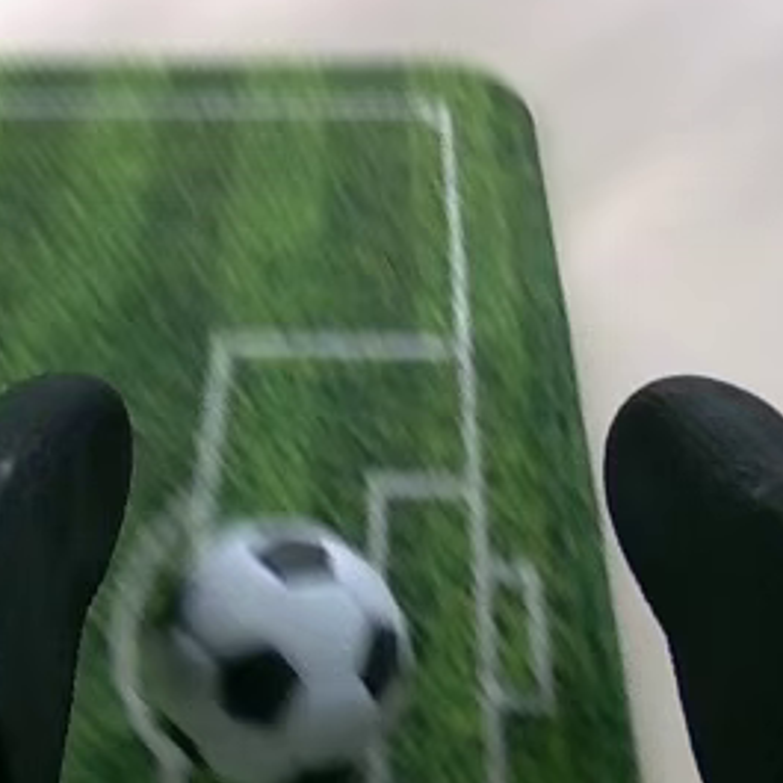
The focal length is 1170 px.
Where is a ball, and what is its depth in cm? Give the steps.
Position in the image: (276, 663)
Edges: (209, 768), (355, 550)
Span in pixels = sqrt((355 - 209)^2 + (768 - 550)^2) = 262 px
True span: about 2.3 cm
Depth = focal length * true span / span in pixels = 1170 * 2.3 / 262 = 10.3 cm
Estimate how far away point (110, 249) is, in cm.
15.1
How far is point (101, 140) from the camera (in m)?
0.167
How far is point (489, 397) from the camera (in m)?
0.131
